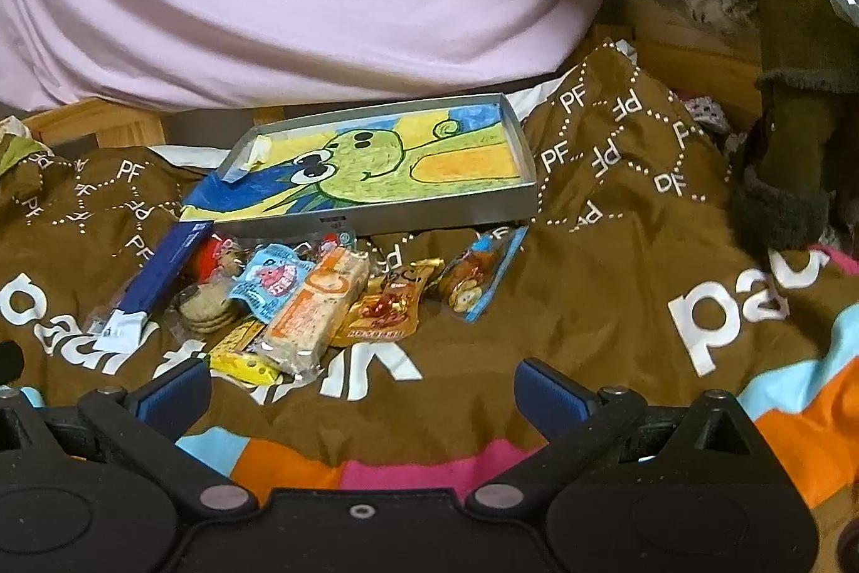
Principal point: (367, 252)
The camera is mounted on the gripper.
**Question:** Compute the position of the orange-and-white bar relative to the camera in millimetres. Axis convention: x right, y forward, z up.
**Answer:** [-31, 309, -42]

**Question:** in camera coordinates (x right, y forward, z up), what is the position of the red-gold pouch? use millimetres.
**Answer:** [16, 336, -45]

**Question:** Roughly where is the long blue pack relative to the camera, in millimetres? Use x right, y forward, z up for the axes and give x, y, z.
**Answer:** [-169, 373, -24]

**Question:** Where is the light blue packet located with respect to the camera? Answer as x, y, z in millimetres, with axes x right, y forward, z up.
**Answer:** [-71, 365, -27]

